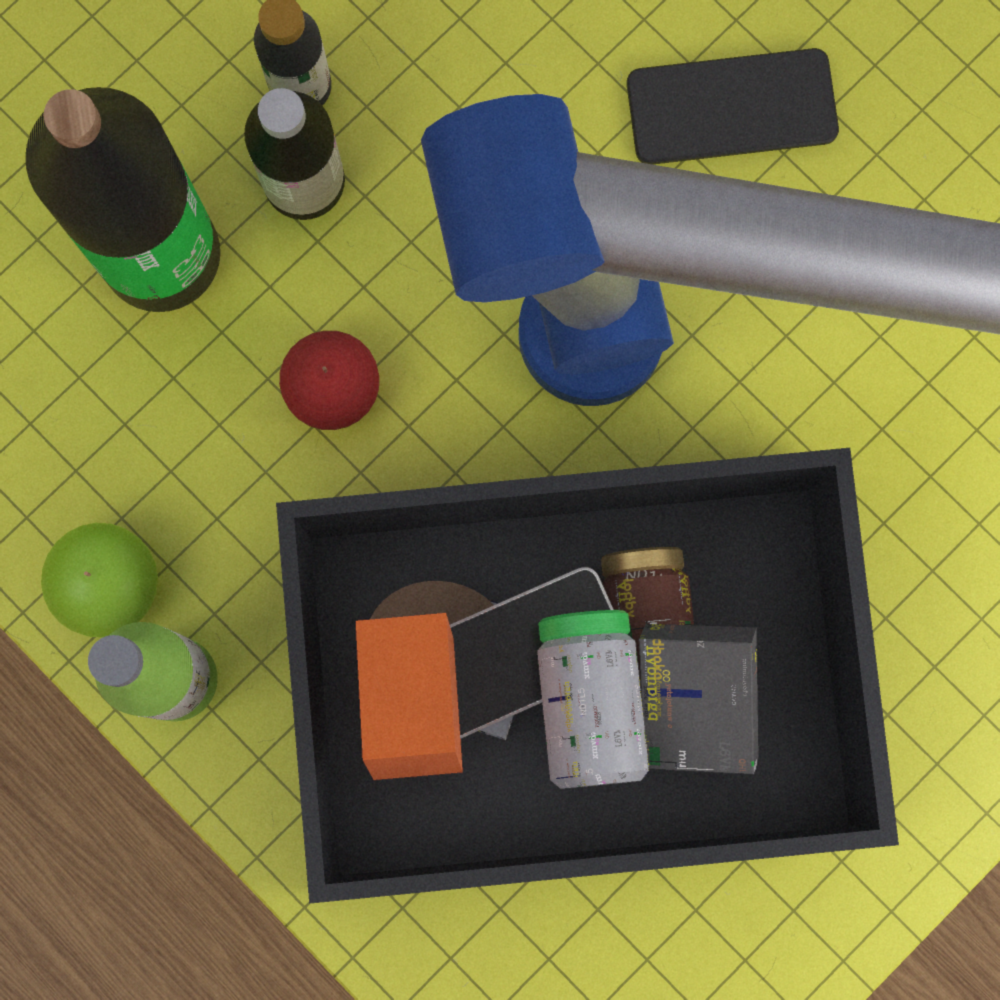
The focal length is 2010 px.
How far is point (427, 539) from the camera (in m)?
1.44
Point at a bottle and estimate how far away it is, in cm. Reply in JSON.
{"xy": [291, 50], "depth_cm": 137.2}
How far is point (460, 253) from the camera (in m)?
1.04
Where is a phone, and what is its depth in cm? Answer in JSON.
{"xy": [732, 106], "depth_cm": 147.4}
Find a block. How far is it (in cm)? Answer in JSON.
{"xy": [408, 696], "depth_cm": 127.2}
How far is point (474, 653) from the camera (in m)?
1.34
